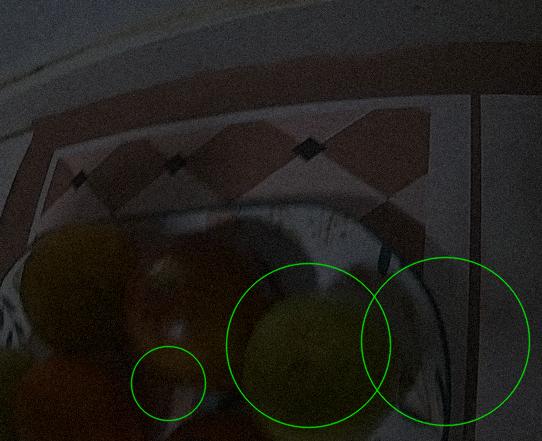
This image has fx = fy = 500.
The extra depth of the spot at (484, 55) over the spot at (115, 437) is 4.5 cm.
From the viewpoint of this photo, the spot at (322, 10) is 24.2 cm away.
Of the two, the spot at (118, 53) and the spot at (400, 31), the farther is the spot at (118, 53).
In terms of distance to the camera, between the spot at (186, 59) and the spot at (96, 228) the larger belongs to the spot at (186, 59).
